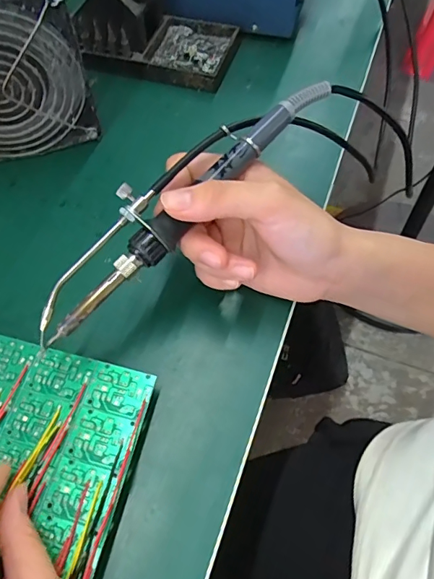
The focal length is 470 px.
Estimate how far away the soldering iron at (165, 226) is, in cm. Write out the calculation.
Edges: (43, 313), (330, 83)
Actual span parallel to the image plane ≈ 19.6 cm
Apparent span = sqrt((330 - 43)^2 + (313 - 83)^2) = 368 px
Distance = focal length * actual span / apparent span = 470 * 19.6 / 368 = 25.0 cm
